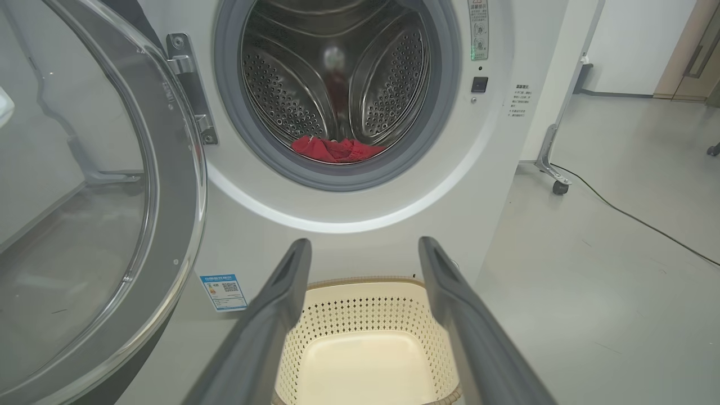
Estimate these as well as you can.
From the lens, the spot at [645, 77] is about 230.4 centimetres away.
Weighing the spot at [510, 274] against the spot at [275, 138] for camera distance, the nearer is the spot at [275, 138].
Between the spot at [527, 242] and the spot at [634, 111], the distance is 215.4 centimetres.
